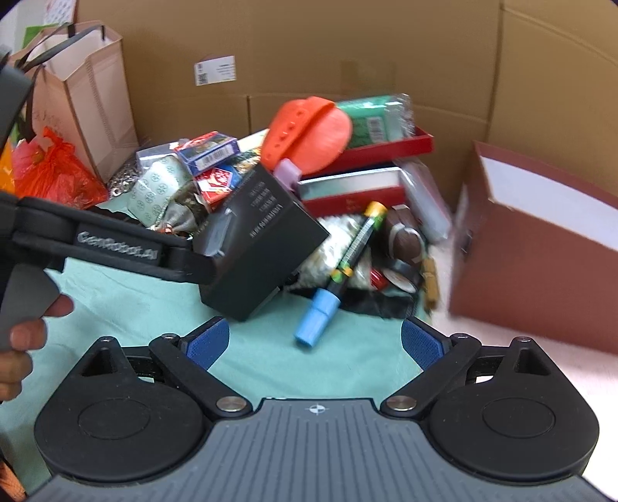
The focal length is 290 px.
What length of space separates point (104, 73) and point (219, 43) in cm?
18.4

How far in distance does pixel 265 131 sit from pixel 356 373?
305 millimetres

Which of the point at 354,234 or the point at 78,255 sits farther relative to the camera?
the point at 354,234

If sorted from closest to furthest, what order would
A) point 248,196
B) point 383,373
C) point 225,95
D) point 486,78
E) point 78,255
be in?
point 78,255 → point 383,373 → point 248,196 → point 486,78 → point 225,95

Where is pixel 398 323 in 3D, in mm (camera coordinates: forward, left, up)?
(215, -63, -55)

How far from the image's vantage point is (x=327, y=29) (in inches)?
11.01

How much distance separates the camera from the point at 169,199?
282 mm

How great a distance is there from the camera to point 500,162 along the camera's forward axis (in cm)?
27.9

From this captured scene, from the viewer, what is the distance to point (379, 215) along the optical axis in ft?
0.802

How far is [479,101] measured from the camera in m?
0.274

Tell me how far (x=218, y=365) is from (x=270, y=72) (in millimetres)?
360

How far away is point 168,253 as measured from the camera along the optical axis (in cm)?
10.8

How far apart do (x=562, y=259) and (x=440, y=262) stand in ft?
0.469

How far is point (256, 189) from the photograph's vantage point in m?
0.221

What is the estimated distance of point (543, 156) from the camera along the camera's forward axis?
0.885ft

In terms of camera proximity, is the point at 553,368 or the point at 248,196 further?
the point at 248,196

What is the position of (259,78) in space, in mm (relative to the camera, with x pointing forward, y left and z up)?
(343, 82, 244)
